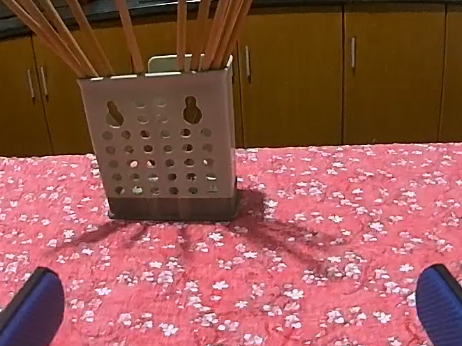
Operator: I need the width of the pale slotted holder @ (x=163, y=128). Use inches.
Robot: 5.1 in
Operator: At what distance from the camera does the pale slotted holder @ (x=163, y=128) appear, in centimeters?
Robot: 36.2 cm
